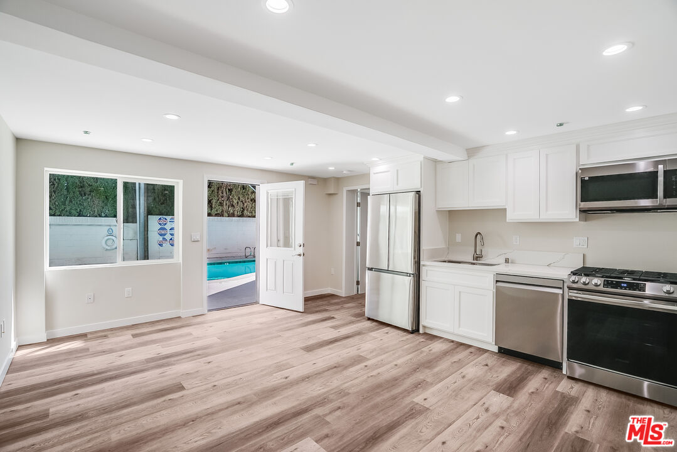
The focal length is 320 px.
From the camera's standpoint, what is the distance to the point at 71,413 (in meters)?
2.36

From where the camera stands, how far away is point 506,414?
2.36 metres

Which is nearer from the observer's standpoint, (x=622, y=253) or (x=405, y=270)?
(x=622, y=253)

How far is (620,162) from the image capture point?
3.00 metres

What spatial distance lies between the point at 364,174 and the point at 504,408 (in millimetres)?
4290

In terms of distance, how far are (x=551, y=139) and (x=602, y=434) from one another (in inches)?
106

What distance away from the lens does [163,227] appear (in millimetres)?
4809

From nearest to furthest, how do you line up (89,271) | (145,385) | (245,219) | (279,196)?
(145,385), (89,271), (279,196), (245,219)

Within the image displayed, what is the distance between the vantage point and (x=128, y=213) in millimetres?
4523

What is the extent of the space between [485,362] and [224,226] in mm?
9034

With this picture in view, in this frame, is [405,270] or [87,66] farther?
[405,270]

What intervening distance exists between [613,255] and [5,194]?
239 inches

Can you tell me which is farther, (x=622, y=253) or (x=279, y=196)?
(x=279, y=196)

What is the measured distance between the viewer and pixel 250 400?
254 centimetres

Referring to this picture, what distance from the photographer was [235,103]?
2.38 m

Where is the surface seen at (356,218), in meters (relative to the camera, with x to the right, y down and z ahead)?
(0.36, -0.16, 6.38)

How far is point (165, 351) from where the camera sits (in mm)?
3504

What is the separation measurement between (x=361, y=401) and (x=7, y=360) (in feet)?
11.3

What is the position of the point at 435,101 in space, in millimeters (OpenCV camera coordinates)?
(777, -1001, 2586)

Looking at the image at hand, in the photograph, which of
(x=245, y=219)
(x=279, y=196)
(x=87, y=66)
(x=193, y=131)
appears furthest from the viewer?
(x=245, y=219)

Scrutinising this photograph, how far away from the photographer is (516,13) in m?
1.52

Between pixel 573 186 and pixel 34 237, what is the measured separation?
593 cm

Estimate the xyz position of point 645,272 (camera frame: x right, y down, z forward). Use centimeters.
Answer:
(278, 42, 292)
